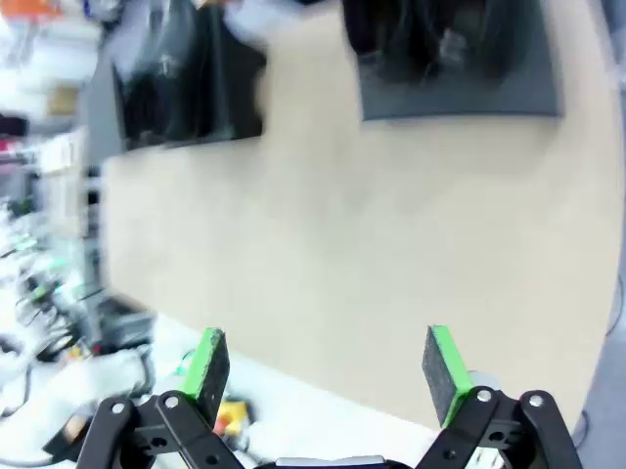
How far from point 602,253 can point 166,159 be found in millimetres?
800

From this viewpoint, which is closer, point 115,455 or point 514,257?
point 115,455

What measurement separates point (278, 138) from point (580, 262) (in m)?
0.447

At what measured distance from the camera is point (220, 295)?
0.644m

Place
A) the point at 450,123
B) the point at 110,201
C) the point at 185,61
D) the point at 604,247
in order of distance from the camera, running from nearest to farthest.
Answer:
the point at 604,247 < the point at 450,123 < the point at 185,61 < the point at 110,201

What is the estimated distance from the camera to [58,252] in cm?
210.8

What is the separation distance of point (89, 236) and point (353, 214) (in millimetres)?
1821

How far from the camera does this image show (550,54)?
0.773 feet

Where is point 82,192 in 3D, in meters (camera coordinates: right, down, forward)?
(-1.296, -0.273, 1.674)

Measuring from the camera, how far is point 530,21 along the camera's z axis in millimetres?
233

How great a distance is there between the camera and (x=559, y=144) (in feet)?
0.983

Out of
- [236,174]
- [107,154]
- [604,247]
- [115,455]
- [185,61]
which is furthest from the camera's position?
[107,154]

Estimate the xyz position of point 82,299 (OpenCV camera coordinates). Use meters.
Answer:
(-1.297, 0.324, 1.670)

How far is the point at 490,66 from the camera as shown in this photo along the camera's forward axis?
10.63 inches

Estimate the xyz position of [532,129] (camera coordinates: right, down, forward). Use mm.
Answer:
(235, -121, 316)

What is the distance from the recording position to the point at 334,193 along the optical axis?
0.477m

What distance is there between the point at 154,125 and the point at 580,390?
2.223 feet

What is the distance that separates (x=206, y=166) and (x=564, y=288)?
0.610 metres

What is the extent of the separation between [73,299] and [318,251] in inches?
73.28

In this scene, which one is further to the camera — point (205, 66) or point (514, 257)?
point (205, 66)

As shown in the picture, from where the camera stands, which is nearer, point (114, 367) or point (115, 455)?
point (115, 455)

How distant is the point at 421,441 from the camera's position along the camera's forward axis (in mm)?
553

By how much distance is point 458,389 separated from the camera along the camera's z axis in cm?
9.7
